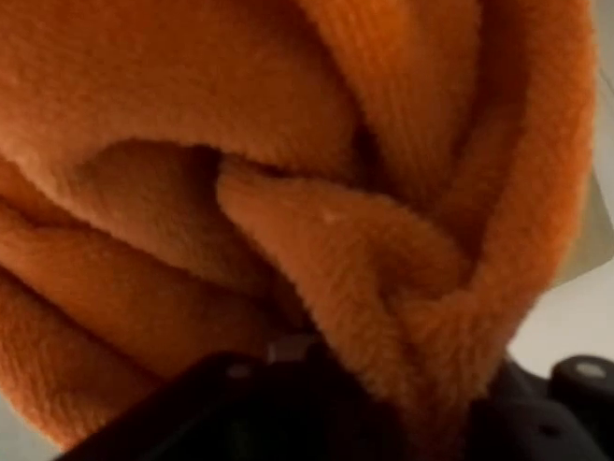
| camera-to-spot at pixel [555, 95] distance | 12.4cm. |
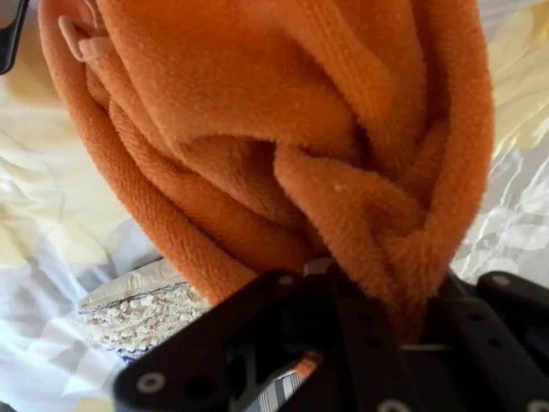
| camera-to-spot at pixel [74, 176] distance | 53.8cm. |
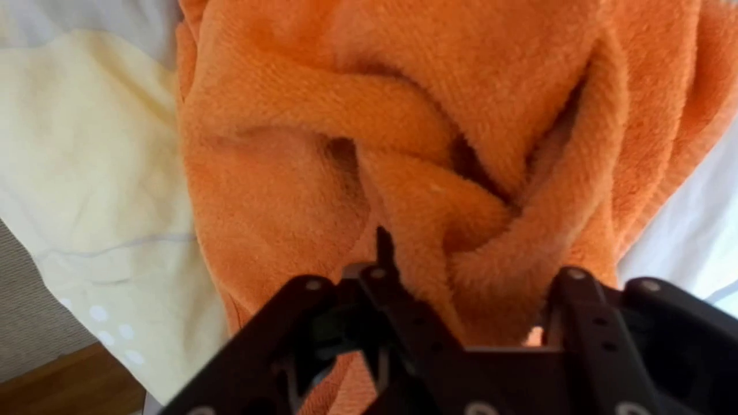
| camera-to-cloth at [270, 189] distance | 17.4cm. |
